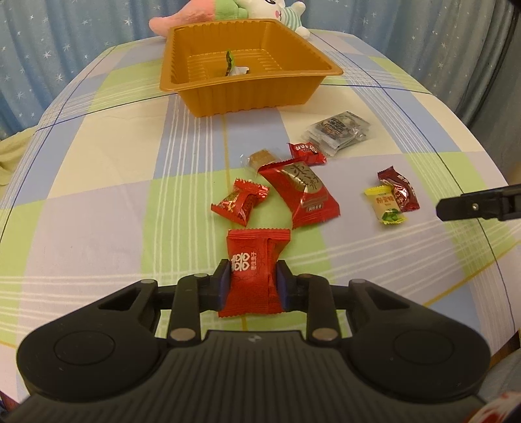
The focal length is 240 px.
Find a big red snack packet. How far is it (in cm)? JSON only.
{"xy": [254, 250], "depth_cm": 15.3}
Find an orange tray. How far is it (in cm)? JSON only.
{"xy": [252, 90], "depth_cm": 26.4}
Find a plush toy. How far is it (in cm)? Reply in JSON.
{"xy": [196, 10], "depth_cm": 35.8}
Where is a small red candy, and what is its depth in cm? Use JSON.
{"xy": [306, 152], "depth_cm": 22.9}
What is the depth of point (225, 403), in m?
0.037
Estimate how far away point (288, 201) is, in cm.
20.6
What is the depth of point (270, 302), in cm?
14.0
